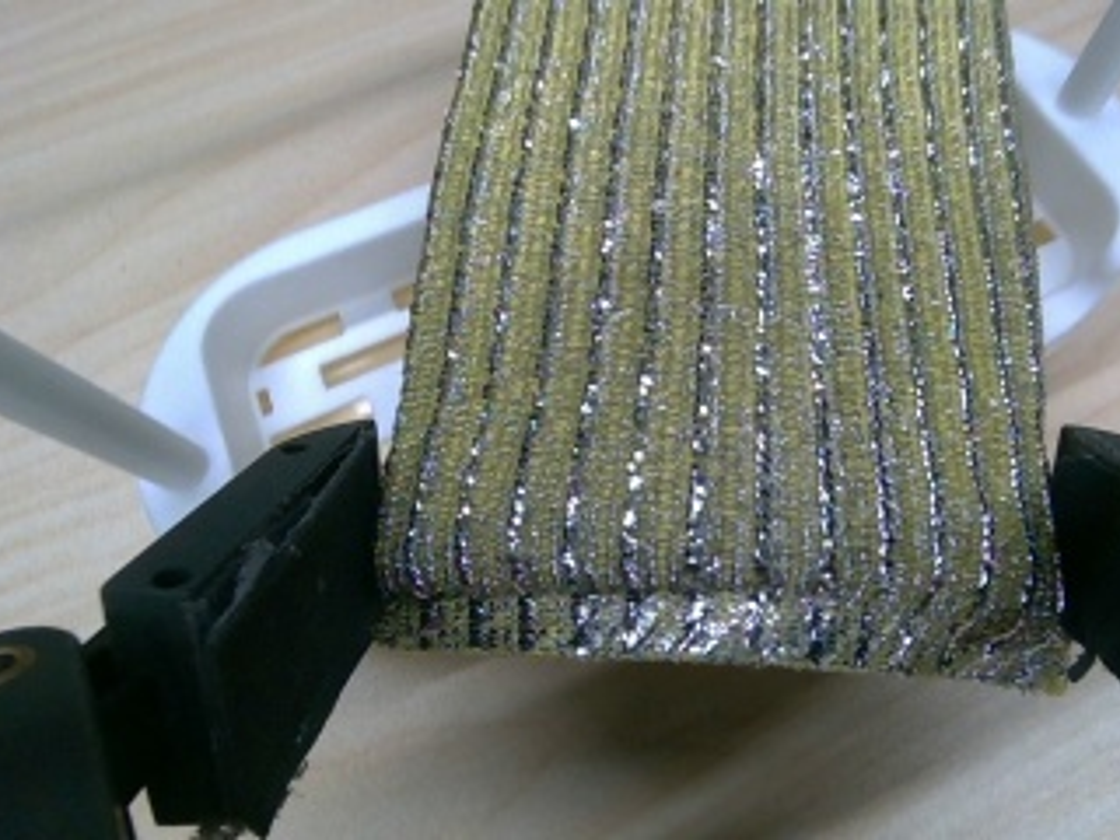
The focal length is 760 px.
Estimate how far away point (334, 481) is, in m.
0.08
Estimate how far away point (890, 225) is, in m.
0.09
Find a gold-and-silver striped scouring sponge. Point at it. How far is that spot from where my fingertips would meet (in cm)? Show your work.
Where the fingertips would meet: at (713, 463), depth: about 11.2 cm
Gold-and-silver striped scouring sponge: at (719, 463), depth: about 8.2 cm
Ahead = object depth - fingertip depth = 8.2 - 11.2 = -3.0 cm
Right of the fingertips: about -0.2 cm
Down from the fingertips: about -0.2 cm
Total distance = sqrt(ahead^2 + right^2 + down^2) = sqrt((-3.0)^2 + (-0.2)^2 + (-0.2)^2) = 3.0 cm
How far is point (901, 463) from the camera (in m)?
0.08
